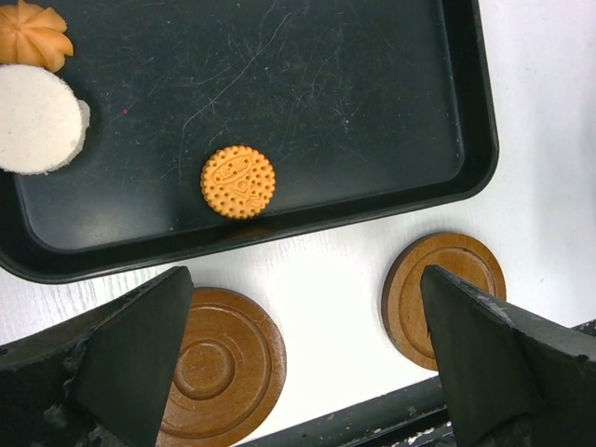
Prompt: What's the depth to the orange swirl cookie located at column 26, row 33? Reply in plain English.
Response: Depth: 9.0 inches.

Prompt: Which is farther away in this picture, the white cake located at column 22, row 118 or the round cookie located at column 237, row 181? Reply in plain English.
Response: The more distant is the round cookie.

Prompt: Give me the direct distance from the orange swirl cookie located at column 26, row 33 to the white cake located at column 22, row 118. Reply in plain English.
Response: About 2.1 inches.

